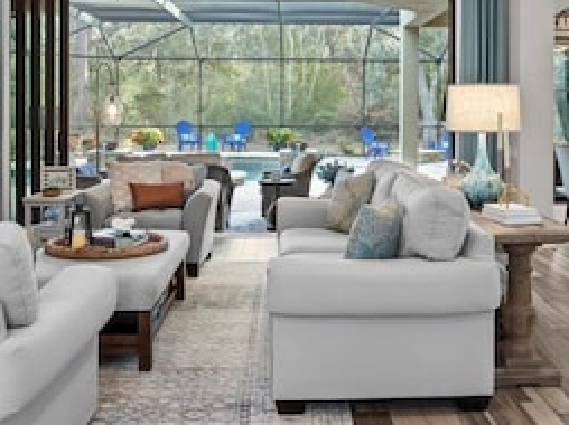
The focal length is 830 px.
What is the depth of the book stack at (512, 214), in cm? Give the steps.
Edges: (480, 214), (541, 214)
Actual size ≈ 29.2 cm
Apparent size = 541 - 480 = 61 px
Depth = focal length * actual size / apparent size = 830 * 29.2 / 61 = 397.3 cm
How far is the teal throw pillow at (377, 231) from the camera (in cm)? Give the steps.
Edges: (348, 232), (402, 232)
Actual size ≈ 23.0 cm
Apparent size = 402 - 348 = 54 px
Depth = focal length * actual size / apparent size = 830 * 23.0 / 54 = 353.5 cm
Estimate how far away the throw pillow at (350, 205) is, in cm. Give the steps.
Edges: (362, 172), (341, 232)
Actual size ≈ 38.8 cm
Apparent size = sqrt((362 - 341)^2 + (232 - 172)^2) = 64 px
Depth = focal length * actual size / apparent size = 830 * 38.8 / 64 = 503.2 cm
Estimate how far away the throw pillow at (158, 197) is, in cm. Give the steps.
Edges: (131, 197), (187, 194)
Actual size ≈ 41.0 cm
Apparent size = sqrt((187 - 131)^2 + (197 - 194)^2) = 56 px
Depth = focal length * actual size / apparent size = 830 * 41.0 / 56 = 607.7 cm
